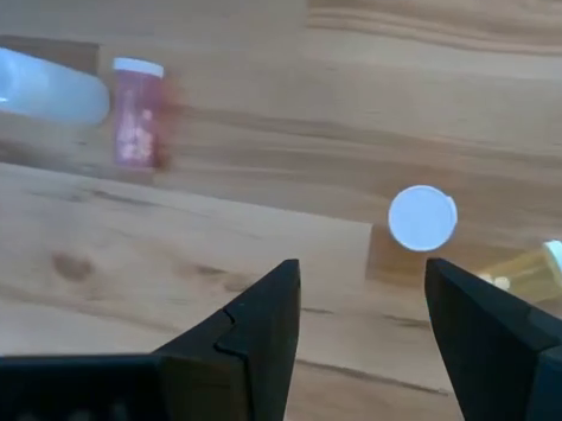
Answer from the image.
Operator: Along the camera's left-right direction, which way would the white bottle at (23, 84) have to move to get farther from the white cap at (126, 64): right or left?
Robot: left
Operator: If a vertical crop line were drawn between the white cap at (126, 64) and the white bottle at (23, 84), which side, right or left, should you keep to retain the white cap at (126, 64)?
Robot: right
